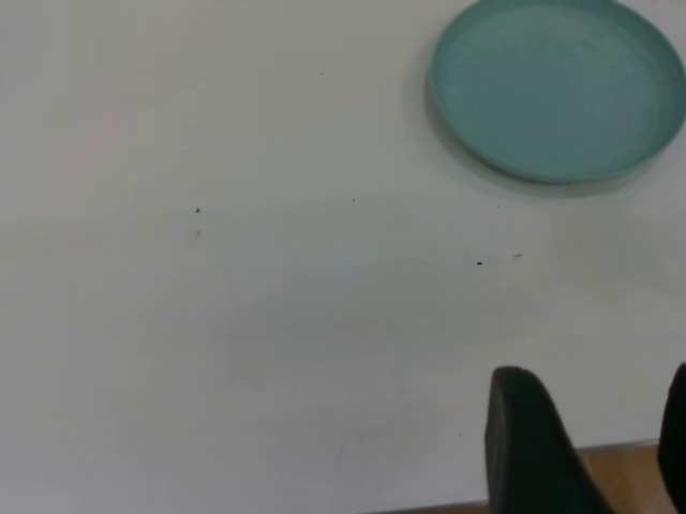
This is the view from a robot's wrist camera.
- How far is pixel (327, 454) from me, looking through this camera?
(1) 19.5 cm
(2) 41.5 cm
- (2)
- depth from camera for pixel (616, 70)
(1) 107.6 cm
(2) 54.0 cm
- (2)
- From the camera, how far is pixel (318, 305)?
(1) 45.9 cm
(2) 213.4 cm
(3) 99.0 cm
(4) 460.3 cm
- (1)
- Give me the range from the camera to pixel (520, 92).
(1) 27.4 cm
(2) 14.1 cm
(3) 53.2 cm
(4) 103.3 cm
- (3)
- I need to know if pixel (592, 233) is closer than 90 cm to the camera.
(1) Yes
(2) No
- (1)
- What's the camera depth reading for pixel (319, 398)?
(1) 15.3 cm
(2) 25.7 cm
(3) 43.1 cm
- (3)
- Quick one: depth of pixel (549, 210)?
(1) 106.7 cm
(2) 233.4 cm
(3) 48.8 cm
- (3)
